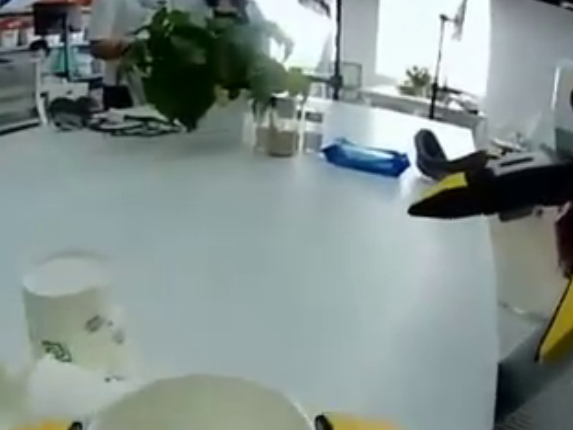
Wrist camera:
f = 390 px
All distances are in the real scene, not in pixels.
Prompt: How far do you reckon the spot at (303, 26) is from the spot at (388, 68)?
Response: As the crow flies, the spot at (303, 26) to the spot at (388, 68) is 341.2 cm.

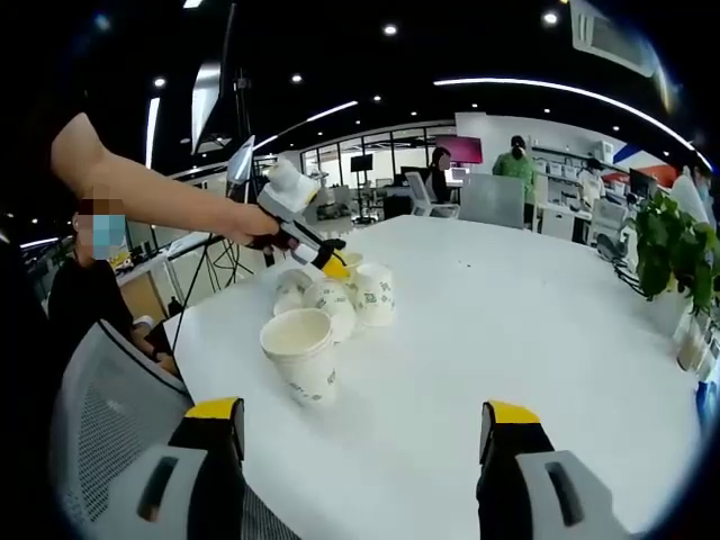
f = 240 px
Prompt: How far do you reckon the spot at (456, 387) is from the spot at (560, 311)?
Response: As the crow flies, the spot at (456, 387) to the spot at (560, 311) is 30.0 cm.

